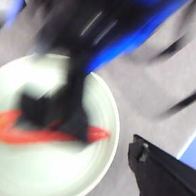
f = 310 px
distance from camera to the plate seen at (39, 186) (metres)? 0.377
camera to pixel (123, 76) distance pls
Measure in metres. 0.433
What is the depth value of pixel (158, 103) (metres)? 0.417
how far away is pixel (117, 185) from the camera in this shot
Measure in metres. 0.380
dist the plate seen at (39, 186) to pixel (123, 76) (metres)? 0.179
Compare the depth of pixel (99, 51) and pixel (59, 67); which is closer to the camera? pixel (99, 51)
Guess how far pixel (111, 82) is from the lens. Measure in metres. 0.431
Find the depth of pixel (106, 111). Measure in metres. 0.402
